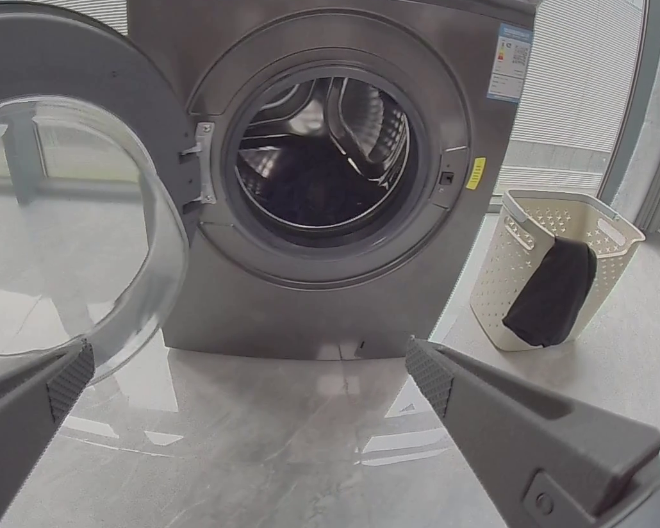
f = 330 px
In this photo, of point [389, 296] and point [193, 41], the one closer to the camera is point [193, 41].
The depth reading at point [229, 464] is fifty-seven centimetres.
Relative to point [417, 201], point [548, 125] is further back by eighty-seven centimetres.
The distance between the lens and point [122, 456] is fifty-one centimetres.
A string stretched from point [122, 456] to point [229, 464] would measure nineteen centimetres.
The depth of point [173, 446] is fifty-six centimetres.
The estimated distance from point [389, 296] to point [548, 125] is one hundred thirty-eight centimetres.
